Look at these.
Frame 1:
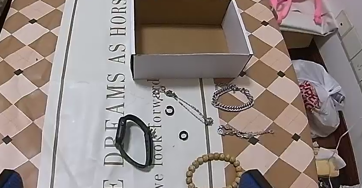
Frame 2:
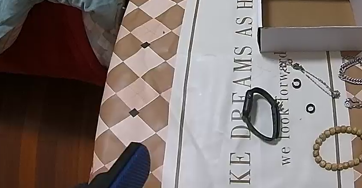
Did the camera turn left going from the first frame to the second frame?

yes

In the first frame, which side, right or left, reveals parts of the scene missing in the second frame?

right

